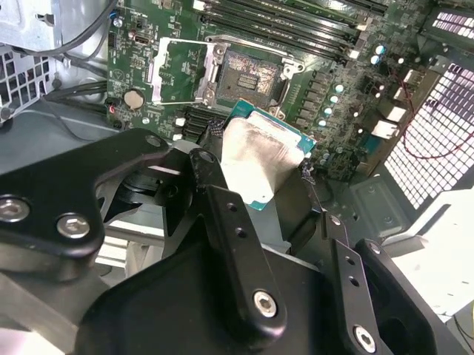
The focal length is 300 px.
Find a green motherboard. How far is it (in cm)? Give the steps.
Location: (313, 62)
Edges: (107, 90), (387, 90)
Apparent size = 387 - 107 = 280 px
Actual size: about 29.5 cm
Depth = focal length * actual size / apparent size = 300 * 29.5 / 280 = 31.6 cm
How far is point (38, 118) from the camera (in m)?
0.315
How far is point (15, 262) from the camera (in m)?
0.056
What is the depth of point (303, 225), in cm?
12.3
